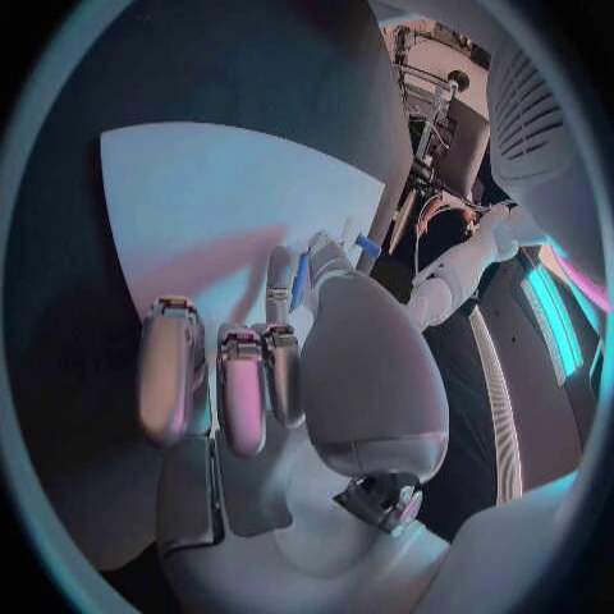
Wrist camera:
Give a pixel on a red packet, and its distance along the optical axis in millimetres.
Not visible
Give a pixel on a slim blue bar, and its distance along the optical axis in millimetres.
column 302, row 280, 167 mm
